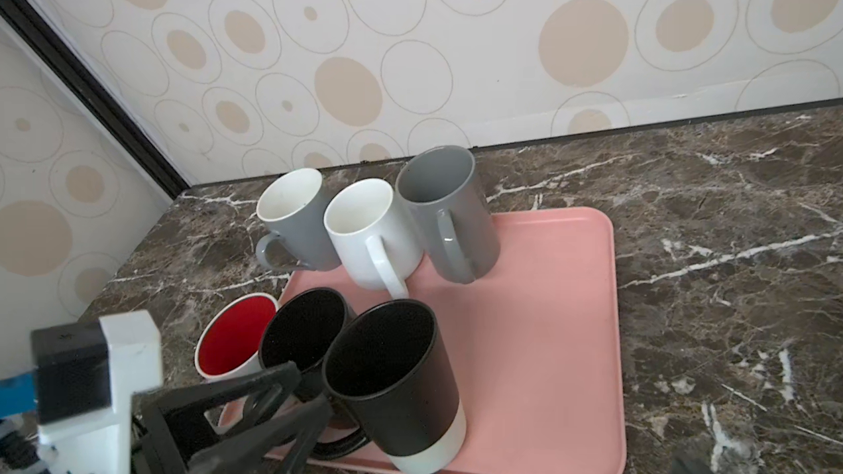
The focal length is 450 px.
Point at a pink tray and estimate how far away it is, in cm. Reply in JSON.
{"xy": [526, 323], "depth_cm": 41.8}
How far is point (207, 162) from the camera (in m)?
0.826
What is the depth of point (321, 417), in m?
0.275
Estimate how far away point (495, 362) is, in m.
0.402
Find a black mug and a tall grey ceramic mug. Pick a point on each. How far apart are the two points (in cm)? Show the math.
Black mug: pixel (363, 368), depth: about 35.0 cm
Tall grey ceramic mug: pixel (429, 179), depth: about 45.7 cm
Difference across the image: about 15.6 cm
Depth difference = 45.7 - 35.0 = 10.7 cm
Distance = sqrt(difference across the image^2 + depth difference^2) = sqrt(15.6^2 + 10.7^2) = 18.9 cm
